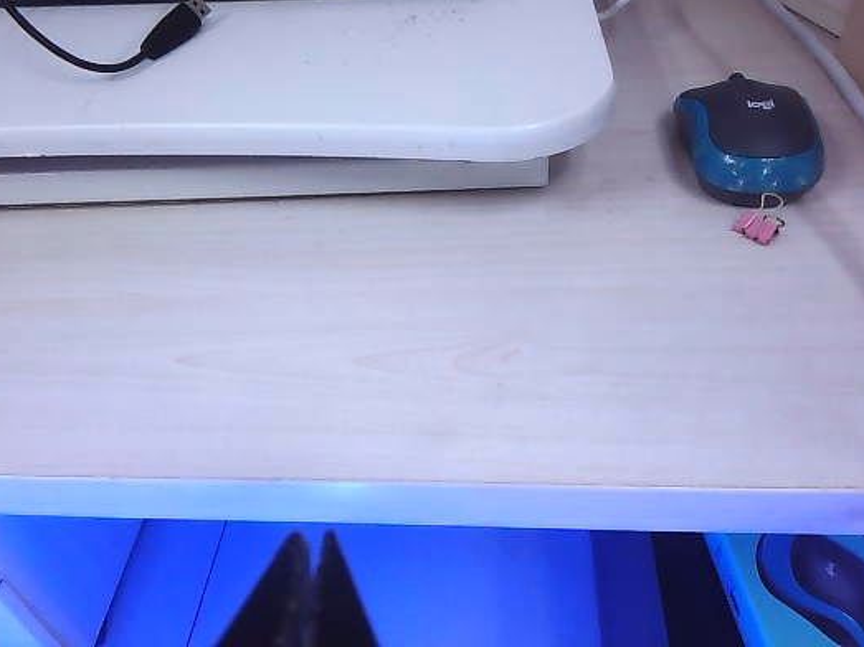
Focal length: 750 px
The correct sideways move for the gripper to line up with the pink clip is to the right.
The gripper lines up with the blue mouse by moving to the right.
